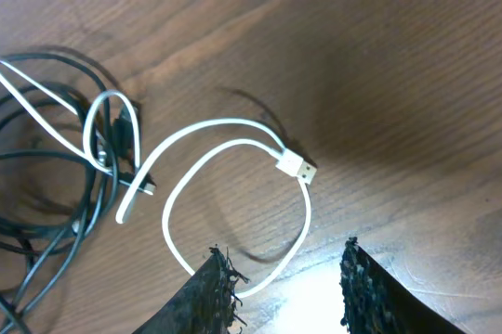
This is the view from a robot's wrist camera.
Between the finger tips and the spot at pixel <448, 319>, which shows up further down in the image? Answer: the spot at pixel <448, 319>
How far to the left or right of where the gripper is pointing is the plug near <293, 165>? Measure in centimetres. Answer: right by 1.0
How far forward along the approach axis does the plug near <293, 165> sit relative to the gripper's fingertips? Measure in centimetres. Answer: 11.5
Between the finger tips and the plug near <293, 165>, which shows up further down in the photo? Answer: the finger tips
